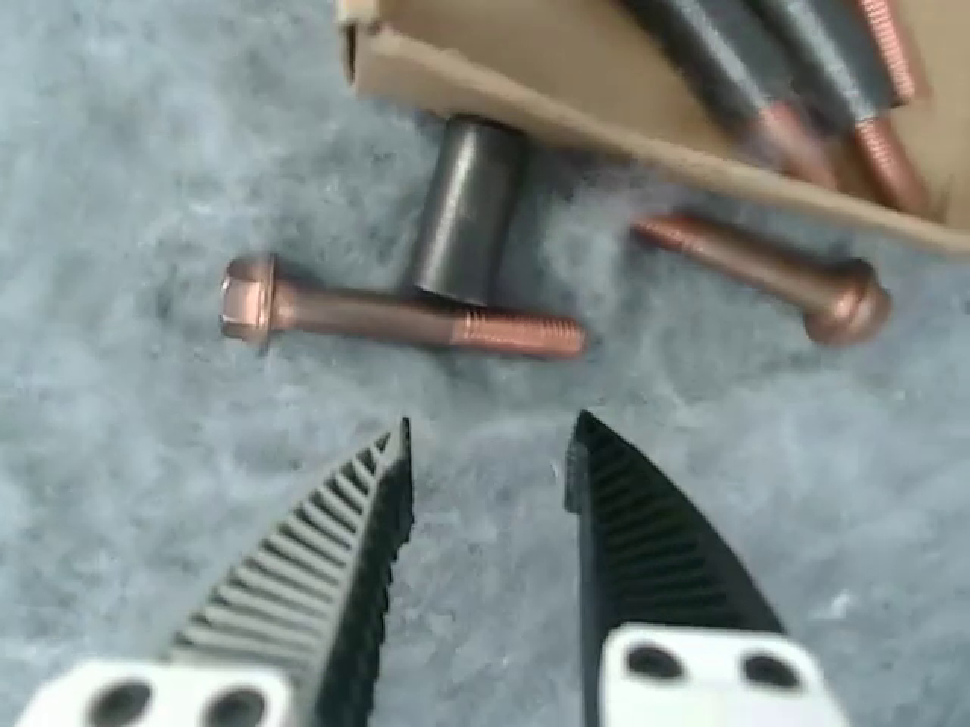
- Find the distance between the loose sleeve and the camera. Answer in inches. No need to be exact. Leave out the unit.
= 5
